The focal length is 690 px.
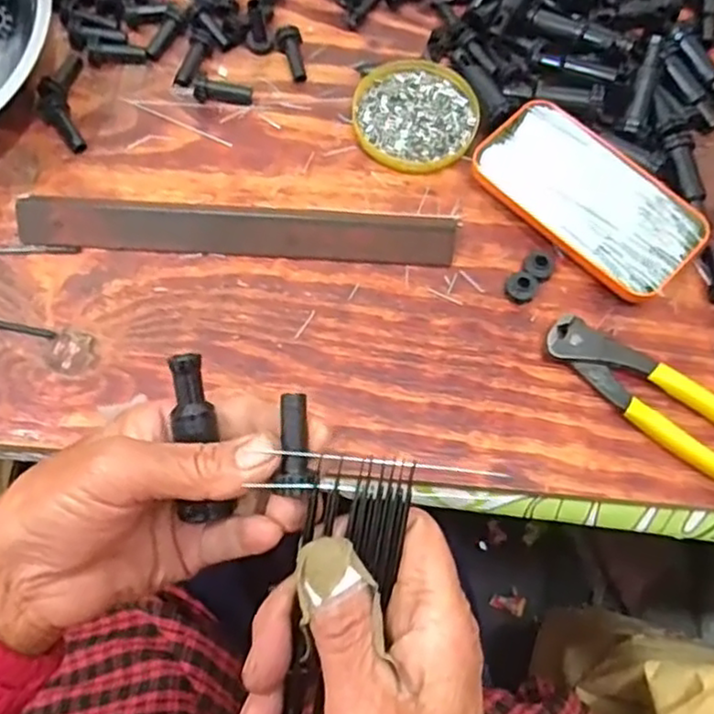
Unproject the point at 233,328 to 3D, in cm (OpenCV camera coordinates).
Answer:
(-7.4, -1.7, 41.4)

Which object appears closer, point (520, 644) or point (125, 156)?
point (125, 156)

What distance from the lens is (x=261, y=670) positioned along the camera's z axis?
240 millimetres

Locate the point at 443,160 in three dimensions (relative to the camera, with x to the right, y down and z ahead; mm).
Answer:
(58, -131, 459)

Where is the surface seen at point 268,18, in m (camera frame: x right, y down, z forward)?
(-0.063, -0.243, 0.494)

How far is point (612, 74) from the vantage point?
0.46 metres

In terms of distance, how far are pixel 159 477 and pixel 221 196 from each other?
0.808 ft

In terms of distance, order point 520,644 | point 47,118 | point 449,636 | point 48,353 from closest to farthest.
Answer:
point 449,636, point 48,353, point 47,118, point 520,644

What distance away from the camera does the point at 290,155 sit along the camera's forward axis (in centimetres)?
46.1

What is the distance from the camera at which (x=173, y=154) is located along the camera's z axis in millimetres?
460

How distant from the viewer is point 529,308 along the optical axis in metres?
0.43

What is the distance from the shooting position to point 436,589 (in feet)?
0.80

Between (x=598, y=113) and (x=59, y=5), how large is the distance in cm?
38.0

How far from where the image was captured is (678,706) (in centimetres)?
55.7

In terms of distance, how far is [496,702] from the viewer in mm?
470

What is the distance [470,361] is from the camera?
41.2 centimetres

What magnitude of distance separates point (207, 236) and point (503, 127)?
206 mm

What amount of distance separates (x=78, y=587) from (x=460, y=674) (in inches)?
5.74

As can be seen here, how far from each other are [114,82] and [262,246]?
0.17 metres

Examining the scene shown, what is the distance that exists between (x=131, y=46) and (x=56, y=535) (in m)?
0.37

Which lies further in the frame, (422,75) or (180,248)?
(422,75)

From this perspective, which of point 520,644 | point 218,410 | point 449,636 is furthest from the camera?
point 520,644

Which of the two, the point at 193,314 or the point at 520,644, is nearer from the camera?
the point at 193,314
